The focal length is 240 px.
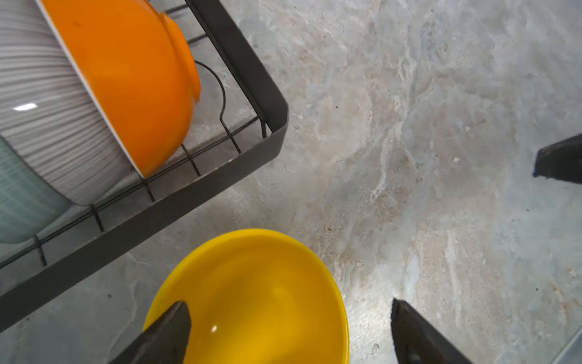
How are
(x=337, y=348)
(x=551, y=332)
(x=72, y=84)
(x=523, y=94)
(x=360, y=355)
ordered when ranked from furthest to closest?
(x=523, y=94) → (x=551, y=332) → (x=360, y=355) → (x=337, y=348) → (x=72, y=84)

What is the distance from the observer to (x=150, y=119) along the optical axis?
0.390 ft

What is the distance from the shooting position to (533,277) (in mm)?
223

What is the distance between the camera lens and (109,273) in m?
0.173

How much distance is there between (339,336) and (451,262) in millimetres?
137

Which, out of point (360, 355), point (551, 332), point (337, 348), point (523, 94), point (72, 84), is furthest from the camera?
point (523, 94)

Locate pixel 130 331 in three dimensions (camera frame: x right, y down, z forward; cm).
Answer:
(-11.1, 9.6, 16.7)

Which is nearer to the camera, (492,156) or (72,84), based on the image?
(72,84)

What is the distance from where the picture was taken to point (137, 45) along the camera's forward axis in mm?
110

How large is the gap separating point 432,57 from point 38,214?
359 millimetres

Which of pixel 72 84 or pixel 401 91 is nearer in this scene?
pixel 72 84

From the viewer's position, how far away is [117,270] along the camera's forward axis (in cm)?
17.4

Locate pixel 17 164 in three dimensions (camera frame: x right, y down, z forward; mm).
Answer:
(-111, -7, 97)

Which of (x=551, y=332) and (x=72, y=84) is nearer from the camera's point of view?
(x=72, y=84)

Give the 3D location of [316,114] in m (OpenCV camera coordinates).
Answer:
(0.025, -0.061, 0.228)

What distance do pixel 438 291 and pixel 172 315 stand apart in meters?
0.213

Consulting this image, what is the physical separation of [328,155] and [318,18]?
15.0 cm

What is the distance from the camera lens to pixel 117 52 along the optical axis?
0.103 meters

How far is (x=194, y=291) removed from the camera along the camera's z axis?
0.143 metres

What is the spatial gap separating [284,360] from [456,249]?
0.175 metres

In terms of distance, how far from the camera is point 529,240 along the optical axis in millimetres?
232

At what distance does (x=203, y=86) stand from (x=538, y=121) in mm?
373

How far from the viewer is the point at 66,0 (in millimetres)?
93
